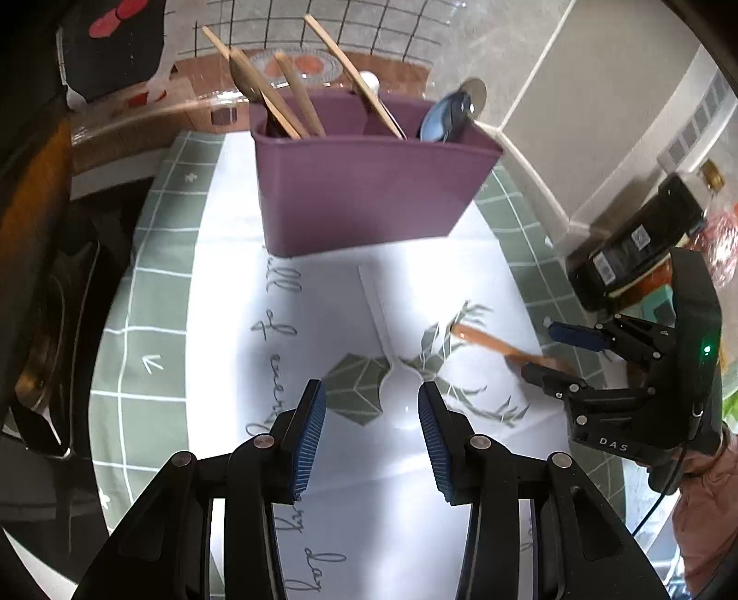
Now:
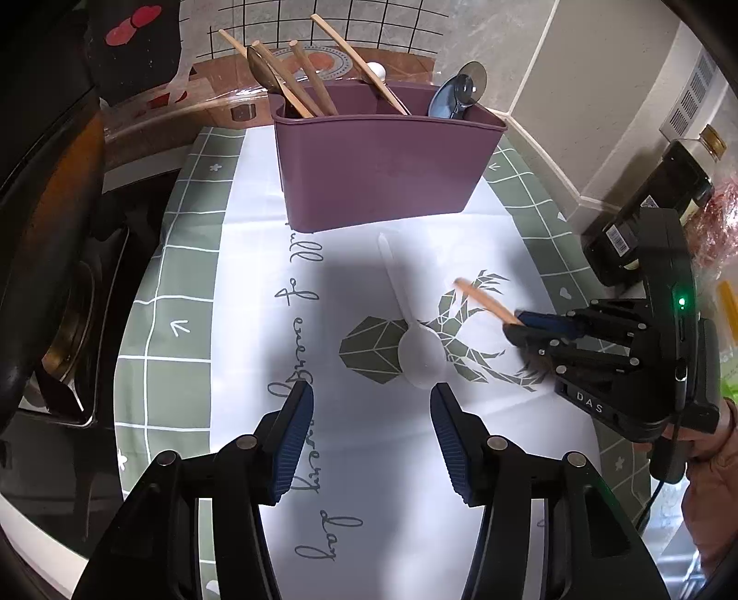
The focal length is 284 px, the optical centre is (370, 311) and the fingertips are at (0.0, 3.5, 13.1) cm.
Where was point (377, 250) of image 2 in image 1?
[358, 280]
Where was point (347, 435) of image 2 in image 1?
[328, 477]
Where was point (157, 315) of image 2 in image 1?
[129, 348]
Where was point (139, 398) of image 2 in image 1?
[116, 437]
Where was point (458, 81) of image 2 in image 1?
[455, 98]
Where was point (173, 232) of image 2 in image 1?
[144, 252]
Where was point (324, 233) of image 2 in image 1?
[304, 258]
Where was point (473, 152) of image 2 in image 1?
[467, 178]
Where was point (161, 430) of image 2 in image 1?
[140, 470]
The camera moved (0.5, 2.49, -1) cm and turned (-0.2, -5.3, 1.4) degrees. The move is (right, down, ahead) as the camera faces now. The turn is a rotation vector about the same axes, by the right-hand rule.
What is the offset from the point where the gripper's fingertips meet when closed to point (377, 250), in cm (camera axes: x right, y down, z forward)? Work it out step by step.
Match in image 1: (358, 280)
Lens distortion: small
With the camera's turn undone = (358, 280) rotated by (0.2, 5.3, -1.4) degrees = (384, 279)
Disparity in y = 279 - 250 = 29 px
Pixels from centre = 279 - 311 = -32 px
Depth = (focal length * move down - pixels from centre * move ahead) / disparity = (284 * 2.49 - (-32) * (-1)) / 29 = (707.16 - 32) / 29 = 675.16 / 29 = 23.3 cm
Right of the camera = (x - centre x) * depth / focal length = (377 - 370) * 23.3 / 284 = 0.6 cm
Down from the camera = (y - centre y) * depth / focal length = (250 - 311) * 23.3 / 284 = -5.0 cm
Offset = (right, down, depth) - fingertips = (0.6, -5.0, 23.3) - (0.0, 3.5, 13.1) = (0.6, -8.5, 10.2) cm
Would closing now pinch that exact spot? no
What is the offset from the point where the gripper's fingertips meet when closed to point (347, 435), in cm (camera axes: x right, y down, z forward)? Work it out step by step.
Match in image 1: (328, 477)
Lens distortion: too large to triangulate
Depth by eye: about 16.3 cm
Right of the camera: about -1.4 cm
Down from the camera: about 7.6 cm
Offset = (right, down, depth) - fingertips = (-1.4, 7.6, 16.3) - (0.0, 3.5, 13.1) = (-1.4, 4.1, 3.2) cm
Would closing now pinch that exact spot? no
